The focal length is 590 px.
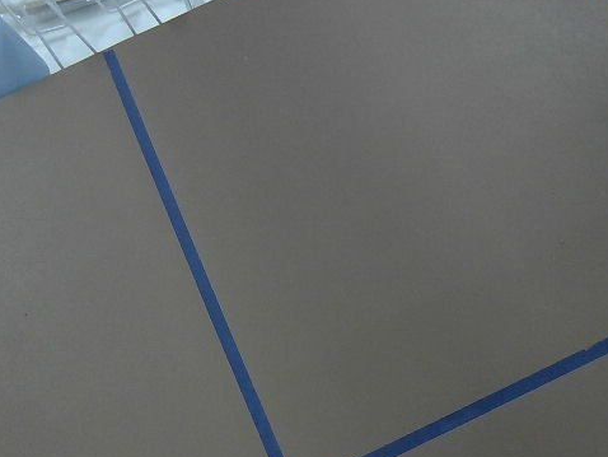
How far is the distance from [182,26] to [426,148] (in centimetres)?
23.8

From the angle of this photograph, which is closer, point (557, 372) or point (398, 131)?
point (557, 372)

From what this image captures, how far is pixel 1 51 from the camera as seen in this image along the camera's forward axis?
1.700ft

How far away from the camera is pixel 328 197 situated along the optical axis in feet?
1.534

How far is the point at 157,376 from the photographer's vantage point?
17.48 inches

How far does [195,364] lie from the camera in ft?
1.454

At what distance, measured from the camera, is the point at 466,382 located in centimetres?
41.8

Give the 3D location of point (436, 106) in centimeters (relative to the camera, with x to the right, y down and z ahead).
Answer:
(10.7, -9.8, 47.9)

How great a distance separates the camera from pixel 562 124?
463 millimetres

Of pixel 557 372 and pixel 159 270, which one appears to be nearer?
pixel 557 372

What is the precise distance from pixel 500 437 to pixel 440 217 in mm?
166

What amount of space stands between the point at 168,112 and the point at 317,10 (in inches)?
6.05

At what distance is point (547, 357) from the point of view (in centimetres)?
41.7

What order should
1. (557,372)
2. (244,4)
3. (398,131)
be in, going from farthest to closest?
(244,4) > (398,131) > (557,372)

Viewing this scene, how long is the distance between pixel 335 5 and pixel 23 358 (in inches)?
15.07

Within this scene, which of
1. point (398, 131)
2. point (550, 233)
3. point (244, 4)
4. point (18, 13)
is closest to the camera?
point (550, 233)

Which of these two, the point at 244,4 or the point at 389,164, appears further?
the point at 244,4

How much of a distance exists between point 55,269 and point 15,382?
91 millimetres

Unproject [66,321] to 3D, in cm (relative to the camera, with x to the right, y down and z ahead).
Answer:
(-18.4, 7.2, 46.3)

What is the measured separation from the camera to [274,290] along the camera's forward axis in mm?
452

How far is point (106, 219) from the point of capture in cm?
48.3

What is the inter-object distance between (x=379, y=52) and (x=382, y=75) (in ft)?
0.070

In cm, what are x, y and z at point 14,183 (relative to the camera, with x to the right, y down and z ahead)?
(-24.0, -3.7, 50.1)
